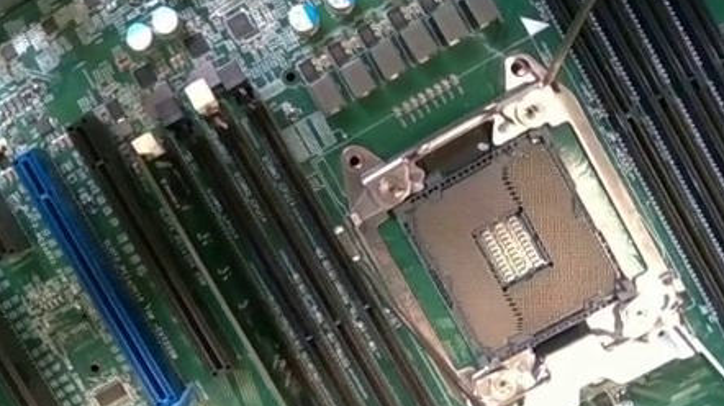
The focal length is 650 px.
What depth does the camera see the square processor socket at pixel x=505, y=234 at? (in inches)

about 7.8 in

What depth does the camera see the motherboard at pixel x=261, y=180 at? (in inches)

about 7.8 in

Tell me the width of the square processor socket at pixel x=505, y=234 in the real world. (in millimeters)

about 50 mm

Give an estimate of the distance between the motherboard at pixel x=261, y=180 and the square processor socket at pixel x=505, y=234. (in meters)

about 0.077 m

